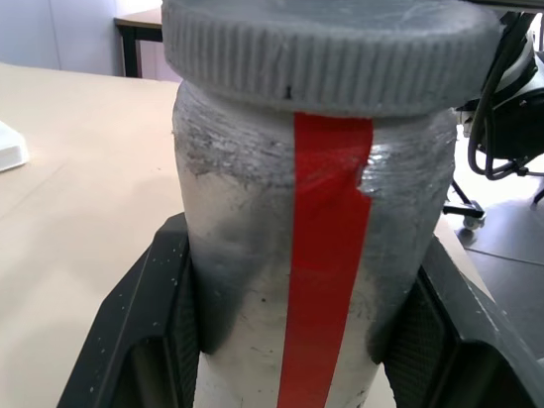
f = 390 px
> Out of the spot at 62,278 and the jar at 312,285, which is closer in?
the jar at 312,285
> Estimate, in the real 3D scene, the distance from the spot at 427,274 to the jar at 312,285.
2.1 cm
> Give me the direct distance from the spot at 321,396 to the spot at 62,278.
25.4 cm
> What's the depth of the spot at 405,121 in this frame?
5.5 cm
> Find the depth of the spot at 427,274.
6.7 cm
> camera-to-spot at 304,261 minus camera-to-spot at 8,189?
-30.3 cm
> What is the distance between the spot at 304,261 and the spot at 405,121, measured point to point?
2.5 cm
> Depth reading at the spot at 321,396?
7.5 cm
